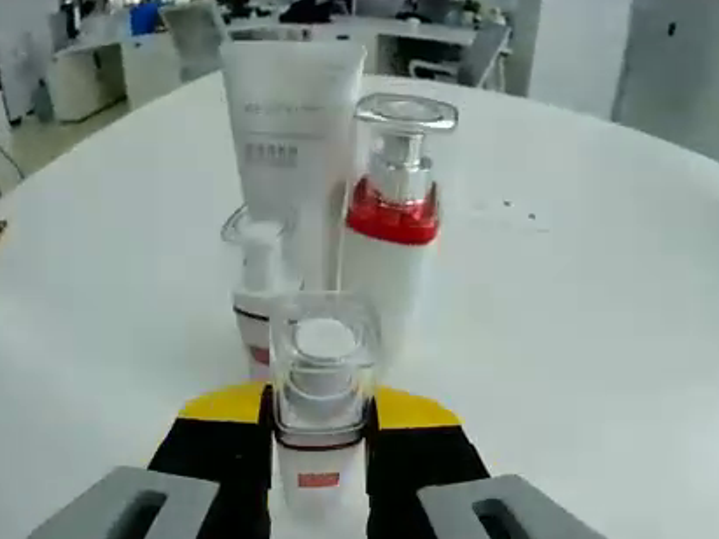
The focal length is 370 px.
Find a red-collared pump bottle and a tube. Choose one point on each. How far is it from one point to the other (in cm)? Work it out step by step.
Red-collared pump bottle: at (392, 224), depth: about 14.0 cm
Tube: at (291, 90), depth: about 13.7 cm
Gap across the image: about 6.5 cm
Depth gap = 14.0 - 13.7 = 0.3 cm
Straight-line distance = sqrt(gap across the image^2 + depth gap^2) = sqrt(6.5^2 + 0.3^2) = 6.5 cm
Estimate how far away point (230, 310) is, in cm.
26.4
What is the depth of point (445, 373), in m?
0.218
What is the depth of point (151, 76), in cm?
228.5
